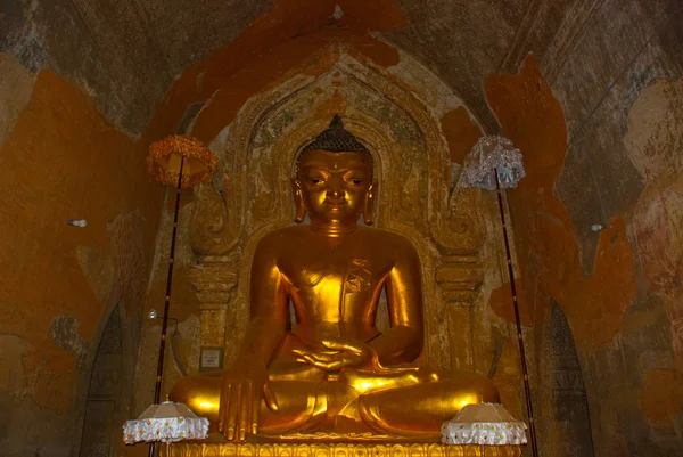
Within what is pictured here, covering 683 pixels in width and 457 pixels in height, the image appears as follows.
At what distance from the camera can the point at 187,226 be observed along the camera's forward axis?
221 inches

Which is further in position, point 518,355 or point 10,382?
point 518,355

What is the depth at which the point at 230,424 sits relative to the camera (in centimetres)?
358

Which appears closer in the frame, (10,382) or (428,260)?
(10,382)

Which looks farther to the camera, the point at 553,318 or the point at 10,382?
the point at 553,318

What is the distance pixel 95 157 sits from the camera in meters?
4.42

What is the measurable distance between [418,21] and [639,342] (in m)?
3.27

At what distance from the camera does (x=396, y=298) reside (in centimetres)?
490

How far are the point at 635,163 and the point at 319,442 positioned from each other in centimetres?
259

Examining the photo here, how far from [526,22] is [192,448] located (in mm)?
3715

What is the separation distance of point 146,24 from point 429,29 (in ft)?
7.94

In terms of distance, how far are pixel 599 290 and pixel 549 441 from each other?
1.32 metres

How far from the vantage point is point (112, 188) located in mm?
4742

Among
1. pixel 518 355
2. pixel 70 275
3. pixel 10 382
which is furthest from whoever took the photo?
pixel 518 355

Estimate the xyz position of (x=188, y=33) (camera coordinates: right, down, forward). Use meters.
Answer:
(-1.29, -1.63, 5.22)

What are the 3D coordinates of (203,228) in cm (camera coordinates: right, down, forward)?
(-122, 0, 548)

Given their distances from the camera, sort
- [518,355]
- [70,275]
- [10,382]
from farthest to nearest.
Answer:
[518,355] → [70,275] → [10,382]

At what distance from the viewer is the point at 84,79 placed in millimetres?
4180

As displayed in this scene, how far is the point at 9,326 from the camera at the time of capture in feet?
11.4

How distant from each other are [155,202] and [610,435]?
13.5 ft

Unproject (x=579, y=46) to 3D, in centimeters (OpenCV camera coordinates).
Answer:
(161, -123, 420)

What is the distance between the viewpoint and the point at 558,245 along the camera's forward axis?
4965 mm

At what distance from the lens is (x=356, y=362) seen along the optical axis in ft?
13.7
